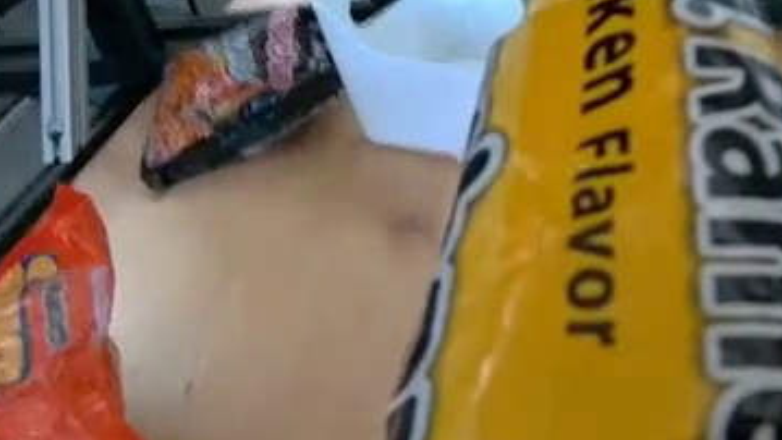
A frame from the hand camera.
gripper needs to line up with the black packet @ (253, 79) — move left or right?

Left.

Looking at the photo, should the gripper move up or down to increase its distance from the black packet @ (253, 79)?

Down.

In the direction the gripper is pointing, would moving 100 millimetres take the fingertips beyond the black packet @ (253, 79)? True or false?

False.

